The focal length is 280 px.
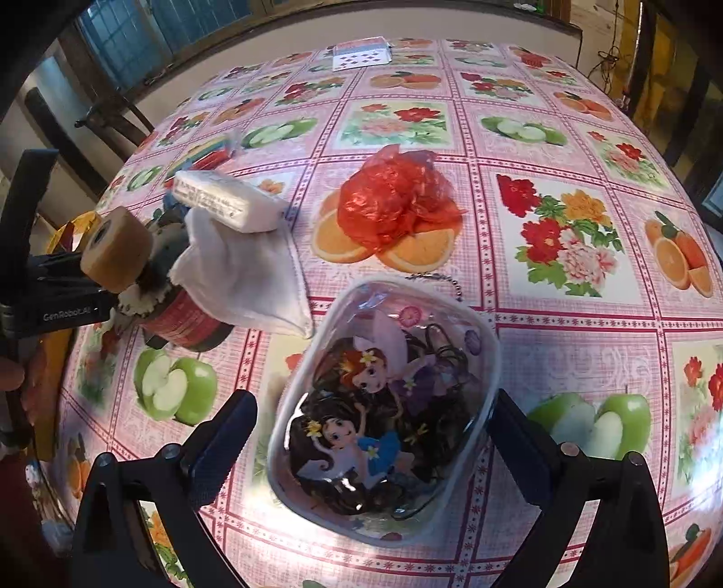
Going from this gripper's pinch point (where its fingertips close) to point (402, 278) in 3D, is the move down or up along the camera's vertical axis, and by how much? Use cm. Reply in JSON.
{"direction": "up", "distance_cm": 5.2}

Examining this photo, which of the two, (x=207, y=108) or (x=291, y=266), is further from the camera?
(x=207, y=108)

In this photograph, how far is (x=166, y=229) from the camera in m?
0.116

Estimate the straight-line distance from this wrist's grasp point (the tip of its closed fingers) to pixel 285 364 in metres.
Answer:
0.044

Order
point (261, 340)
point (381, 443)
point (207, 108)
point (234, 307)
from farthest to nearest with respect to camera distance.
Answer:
point (207, 108)
point (261, 340)
point (234, 307)
point (381, 443)

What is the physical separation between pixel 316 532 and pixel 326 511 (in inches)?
1.34

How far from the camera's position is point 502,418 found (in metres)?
0.087

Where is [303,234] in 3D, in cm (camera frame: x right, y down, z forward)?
(-4.0, -4.7, 16.4)

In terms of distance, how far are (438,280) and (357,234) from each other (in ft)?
0.156

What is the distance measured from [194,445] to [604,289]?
20.5 centimetres

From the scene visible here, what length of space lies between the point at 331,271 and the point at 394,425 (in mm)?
92

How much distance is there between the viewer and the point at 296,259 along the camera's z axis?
0.156 metres

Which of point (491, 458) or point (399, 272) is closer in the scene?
point (491, 458)

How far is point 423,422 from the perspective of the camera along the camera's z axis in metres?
0.087

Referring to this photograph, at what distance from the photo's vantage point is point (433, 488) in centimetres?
8.2

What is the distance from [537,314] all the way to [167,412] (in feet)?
0.713

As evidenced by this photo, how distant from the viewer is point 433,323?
103 millimetres

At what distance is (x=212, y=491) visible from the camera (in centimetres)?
6.3

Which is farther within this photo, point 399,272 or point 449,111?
point 449,111

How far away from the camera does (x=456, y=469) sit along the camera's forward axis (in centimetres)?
8.5

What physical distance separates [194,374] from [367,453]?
11.7 centimetres

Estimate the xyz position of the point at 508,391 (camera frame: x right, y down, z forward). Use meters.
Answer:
(0.063, 0.036, 0.111)

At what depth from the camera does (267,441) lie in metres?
0.118

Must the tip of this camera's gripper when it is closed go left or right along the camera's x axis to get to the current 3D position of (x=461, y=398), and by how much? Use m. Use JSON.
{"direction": "right", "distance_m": 0.032}

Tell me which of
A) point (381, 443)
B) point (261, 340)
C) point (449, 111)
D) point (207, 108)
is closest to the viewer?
point (381, 443)

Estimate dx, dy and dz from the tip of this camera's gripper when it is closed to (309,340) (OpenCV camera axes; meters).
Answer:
(-0.030, -0.022, 0.007)

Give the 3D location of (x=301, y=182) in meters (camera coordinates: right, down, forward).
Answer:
(-0.049, -0.094, 0.185)
